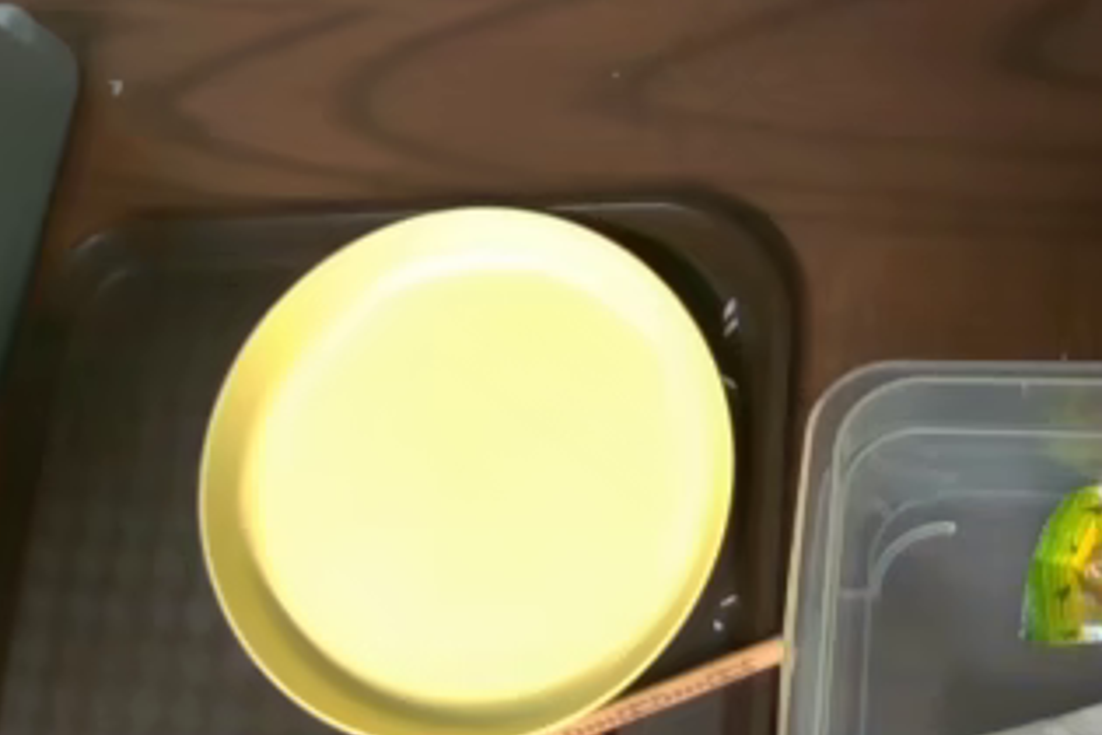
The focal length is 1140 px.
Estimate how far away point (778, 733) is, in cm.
33.9
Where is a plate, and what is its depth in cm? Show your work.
Position in the image: (470, 456)
Opposite edges: (201, 481), (732, 481)
Apparent size = 732 - 201 = 531 px
True size ~ 18.4 cm
Depth = focal length * true size / apparent size = 1140 * 18.4 / 531 = 39.5 cm
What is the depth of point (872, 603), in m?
0.34
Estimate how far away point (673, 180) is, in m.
0.40
